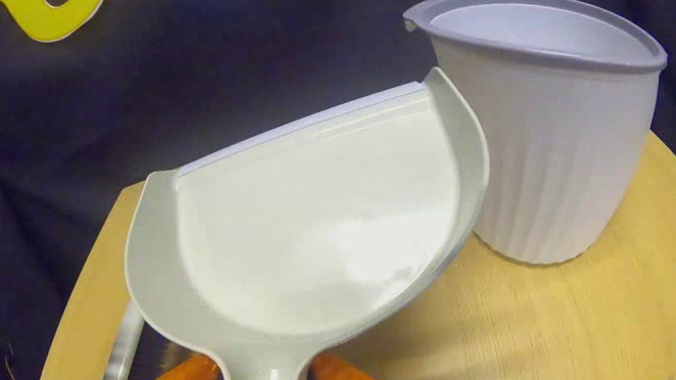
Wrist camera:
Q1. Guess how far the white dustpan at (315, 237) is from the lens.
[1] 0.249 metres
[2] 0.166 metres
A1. 2

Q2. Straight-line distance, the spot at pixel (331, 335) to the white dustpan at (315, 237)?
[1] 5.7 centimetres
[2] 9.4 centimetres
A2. 1

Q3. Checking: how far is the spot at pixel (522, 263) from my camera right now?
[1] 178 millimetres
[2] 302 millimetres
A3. 2

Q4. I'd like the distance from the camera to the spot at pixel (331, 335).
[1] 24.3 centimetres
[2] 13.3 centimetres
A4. 2

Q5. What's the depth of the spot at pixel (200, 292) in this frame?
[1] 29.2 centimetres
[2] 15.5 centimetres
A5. 2

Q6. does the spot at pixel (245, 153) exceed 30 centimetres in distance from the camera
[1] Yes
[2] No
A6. 2

